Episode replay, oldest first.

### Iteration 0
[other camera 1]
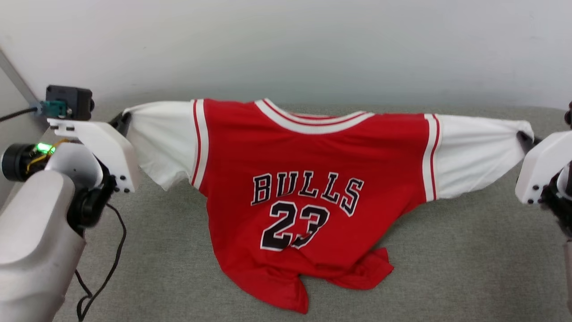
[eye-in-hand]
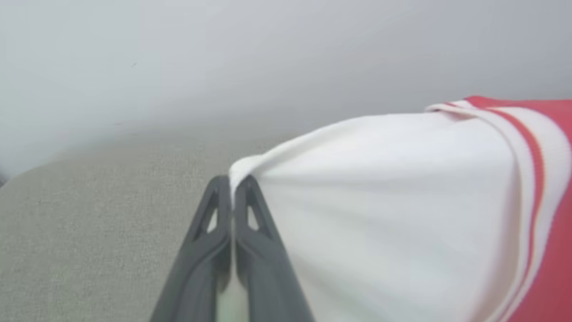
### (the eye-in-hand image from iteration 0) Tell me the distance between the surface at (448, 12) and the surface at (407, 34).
0.060 m

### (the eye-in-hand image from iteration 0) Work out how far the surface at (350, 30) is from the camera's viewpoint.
0.519 m


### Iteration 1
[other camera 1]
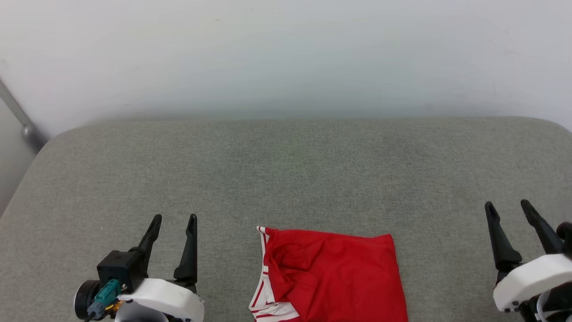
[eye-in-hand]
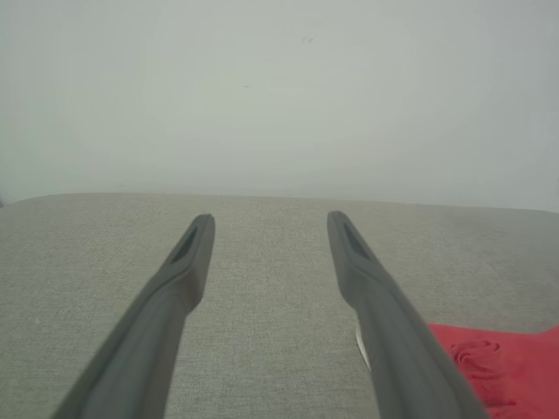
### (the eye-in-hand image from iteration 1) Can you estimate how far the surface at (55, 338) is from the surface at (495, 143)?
0.858 m


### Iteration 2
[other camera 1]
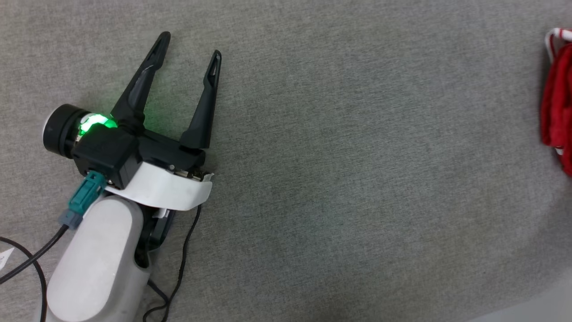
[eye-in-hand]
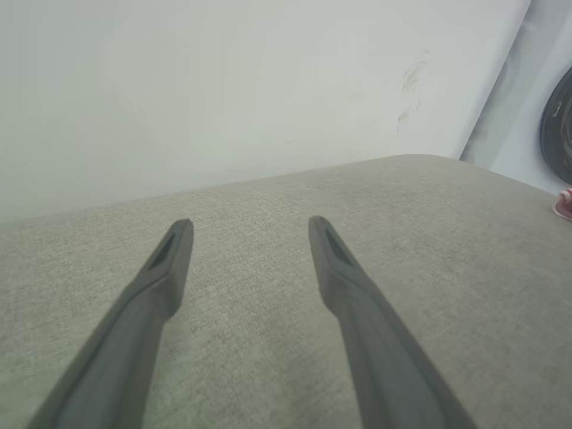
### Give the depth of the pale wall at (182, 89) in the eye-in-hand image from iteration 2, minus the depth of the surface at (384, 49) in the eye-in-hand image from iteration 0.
-0.178 m

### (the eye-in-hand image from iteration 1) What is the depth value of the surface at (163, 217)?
0.412 m

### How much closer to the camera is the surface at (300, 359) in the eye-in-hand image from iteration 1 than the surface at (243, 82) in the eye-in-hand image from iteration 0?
0.314 m

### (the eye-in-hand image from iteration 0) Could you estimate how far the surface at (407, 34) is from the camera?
0.536 m

